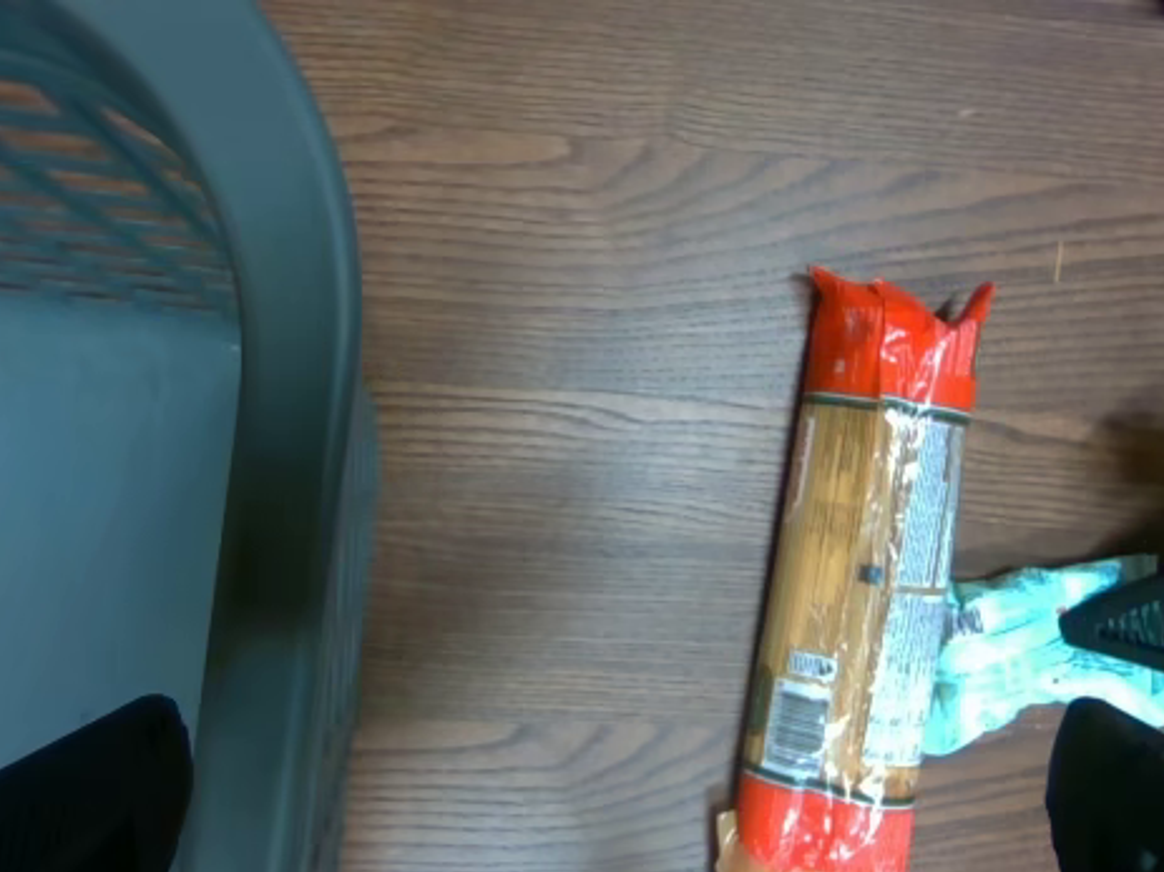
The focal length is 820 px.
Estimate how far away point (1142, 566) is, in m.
0.394
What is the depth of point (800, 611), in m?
0.384
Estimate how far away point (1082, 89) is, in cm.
41.6
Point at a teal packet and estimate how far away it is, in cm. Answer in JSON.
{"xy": [1009, 662], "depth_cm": 38.9}
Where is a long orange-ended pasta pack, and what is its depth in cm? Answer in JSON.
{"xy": [813, 830], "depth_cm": 37.8}
